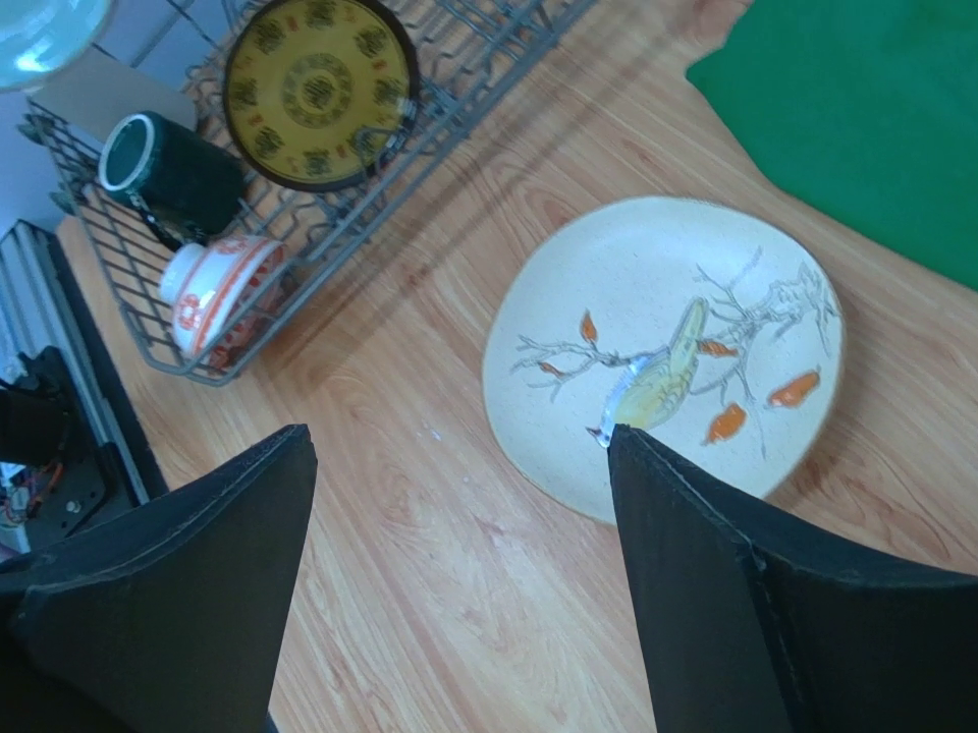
Query: If the small round plate at pixel (667, 332) stays put, does the gripper need to shift left to align with it?
Result: no
Query: Horizontally, is the gripper to the left or right of the ceramic bowl at pixel (214, 276) in the frame?
Result: right
